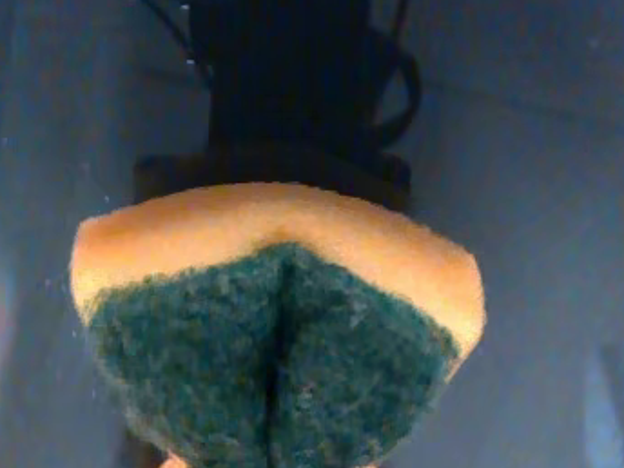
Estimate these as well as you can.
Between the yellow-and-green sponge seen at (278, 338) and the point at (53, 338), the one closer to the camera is the yellow-and-green sponge seen at (278, 338).
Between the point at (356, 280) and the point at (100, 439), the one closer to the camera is the point at (356, 280).
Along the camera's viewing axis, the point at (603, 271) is 0.115 m out.
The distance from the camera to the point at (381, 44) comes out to 0.100 m.
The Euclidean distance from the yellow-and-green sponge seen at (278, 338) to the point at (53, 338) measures 0.056 m.
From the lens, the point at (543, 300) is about 0.116 m away.
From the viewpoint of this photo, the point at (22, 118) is 0.099 m away.
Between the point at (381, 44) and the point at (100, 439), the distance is 0.096 m.
